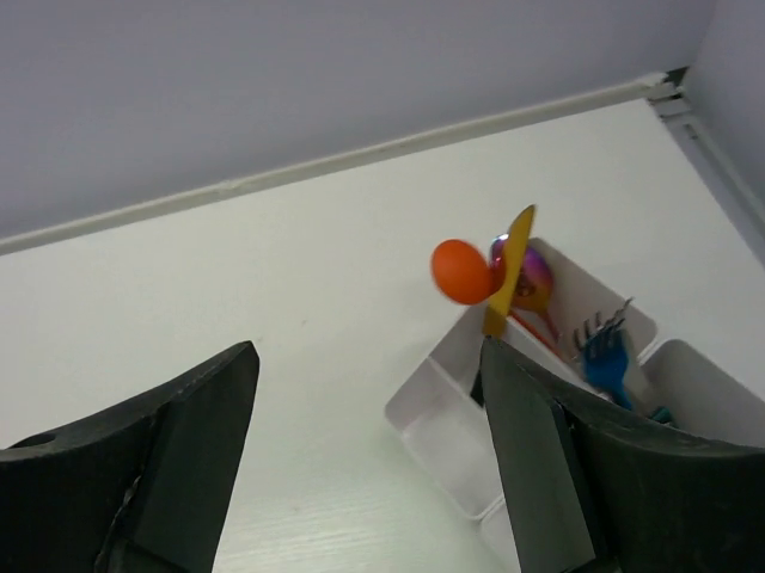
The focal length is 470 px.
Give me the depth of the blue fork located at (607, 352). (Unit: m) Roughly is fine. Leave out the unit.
0.25
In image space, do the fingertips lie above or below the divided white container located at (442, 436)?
above
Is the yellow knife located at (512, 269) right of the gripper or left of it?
right
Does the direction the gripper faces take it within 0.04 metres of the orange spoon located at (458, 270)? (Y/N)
N
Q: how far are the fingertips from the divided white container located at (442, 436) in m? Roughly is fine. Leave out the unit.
0.25
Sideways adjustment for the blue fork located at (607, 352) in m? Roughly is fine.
0.13 right
